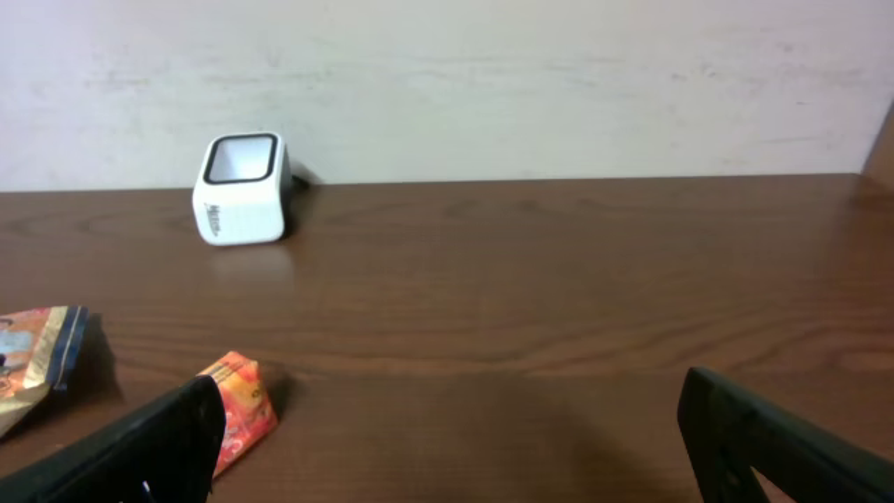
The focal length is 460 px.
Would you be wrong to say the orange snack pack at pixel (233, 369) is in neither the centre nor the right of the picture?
no

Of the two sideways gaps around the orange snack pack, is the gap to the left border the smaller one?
yes

